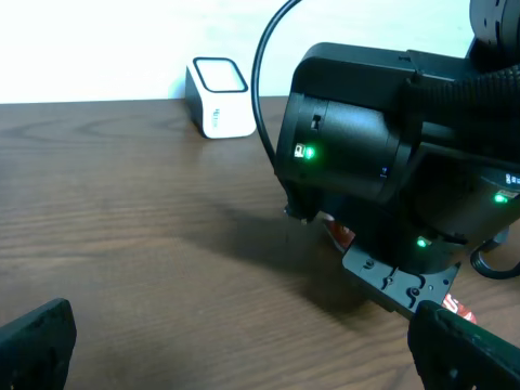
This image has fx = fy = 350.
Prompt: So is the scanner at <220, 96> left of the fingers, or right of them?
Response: left

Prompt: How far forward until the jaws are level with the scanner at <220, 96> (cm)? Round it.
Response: ~44 centimetres

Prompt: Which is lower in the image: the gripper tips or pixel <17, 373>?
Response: pixel <17, 373>

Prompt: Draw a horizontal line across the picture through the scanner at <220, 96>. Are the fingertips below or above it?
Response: below

